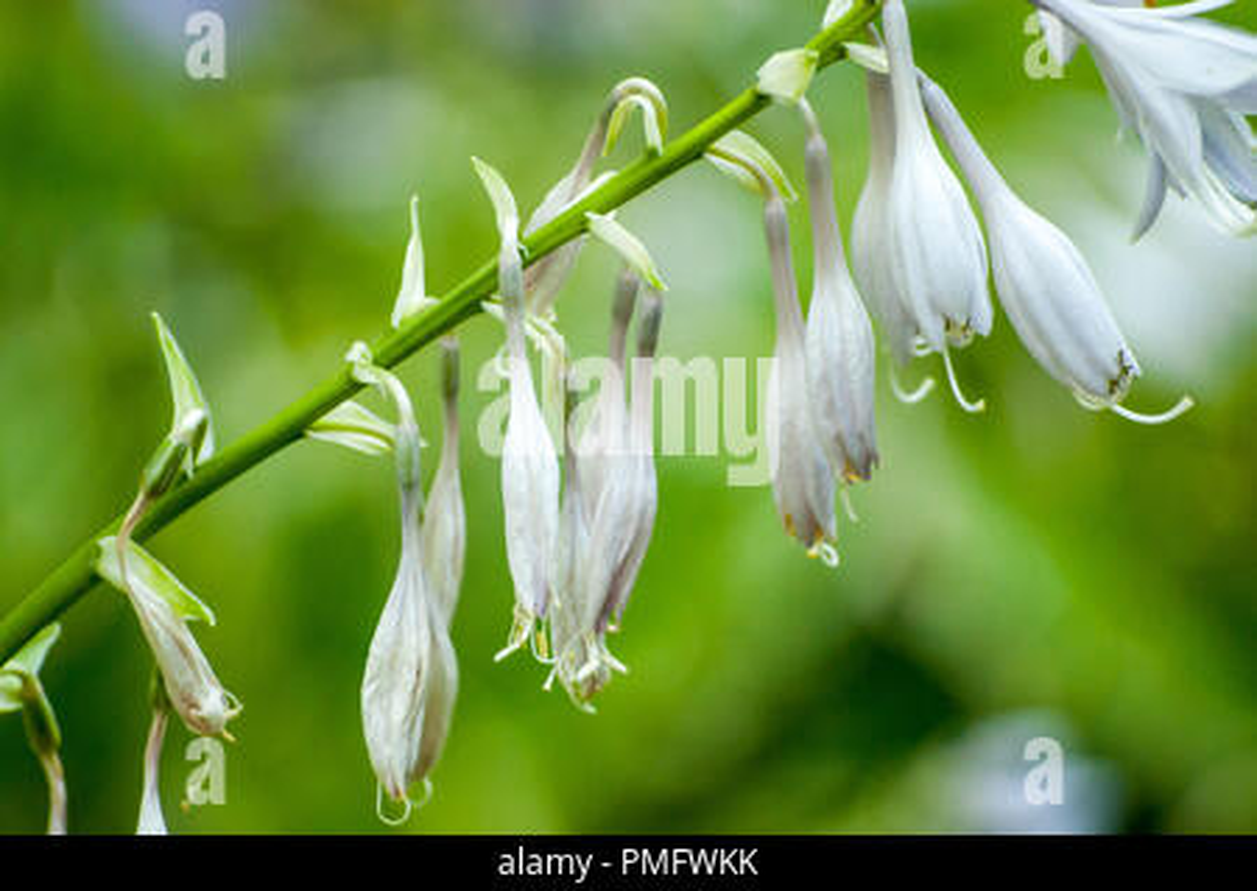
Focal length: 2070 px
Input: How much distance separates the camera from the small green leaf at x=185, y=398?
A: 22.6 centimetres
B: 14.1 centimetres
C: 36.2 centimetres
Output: A: 22.6 centimetres
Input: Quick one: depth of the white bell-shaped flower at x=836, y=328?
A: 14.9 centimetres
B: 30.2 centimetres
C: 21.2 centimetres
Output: C: 21.2 centimetres
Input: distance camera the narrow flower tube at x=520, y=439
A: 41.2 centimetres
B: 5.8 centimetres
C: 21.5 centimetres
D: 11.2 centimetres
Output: C: 21.5 centimetres
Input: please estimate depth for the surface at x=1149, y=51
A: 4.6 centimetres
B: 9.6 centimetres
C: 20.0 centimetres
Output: C: 20.0 centimetres
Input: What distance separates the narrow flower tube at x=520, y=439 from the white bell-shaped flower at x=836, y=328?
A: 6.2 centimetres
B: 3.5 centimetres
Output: B: 3.5 centimetres
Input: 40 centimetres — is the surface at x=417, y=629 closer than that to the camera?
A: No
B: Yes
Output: B: Yes
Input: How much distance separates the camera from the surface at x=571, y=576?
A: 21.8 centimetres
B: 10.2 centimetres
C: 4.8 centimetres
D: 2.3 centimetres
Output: A: 21.8 centimetres
